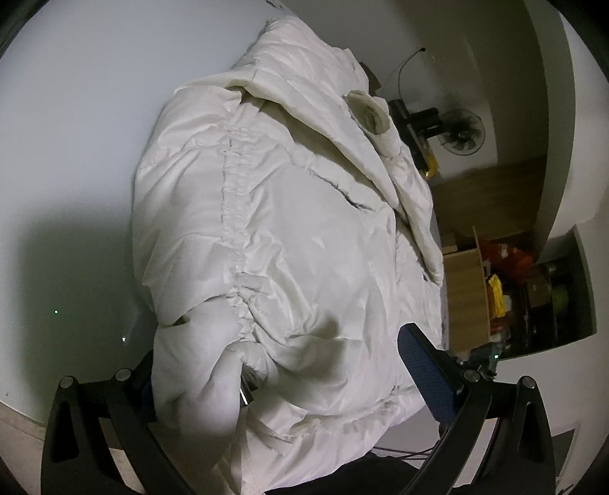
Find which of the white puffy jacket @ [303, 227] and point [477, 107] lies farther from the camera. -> point [477, 107]
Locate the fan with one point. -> [460, 132]
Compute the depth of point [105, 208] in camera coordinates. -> about 0.086 metres
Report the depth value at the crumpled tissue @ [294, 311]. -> No crumpled tissue in view, so I can't say.
